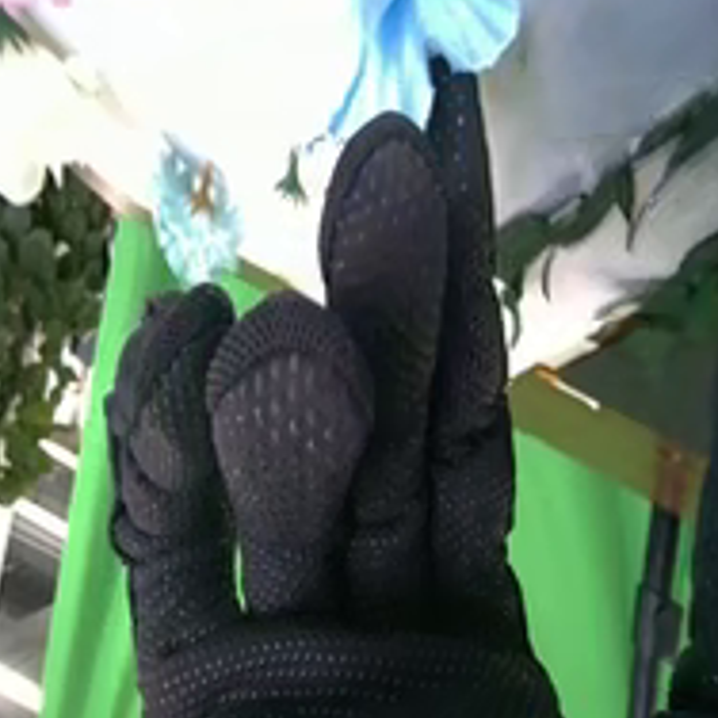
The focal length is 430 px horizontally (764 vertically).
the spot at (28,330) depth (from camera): 244.7 centimeters
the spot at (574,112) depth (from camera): 10.6 centimeters
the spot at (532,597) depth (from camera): 108.5 centimeters
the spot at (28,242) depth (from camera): 229.3 centimeters
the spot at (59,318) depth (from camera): 250.8 centimeters
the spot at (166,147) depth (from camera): 20.4 centimeters
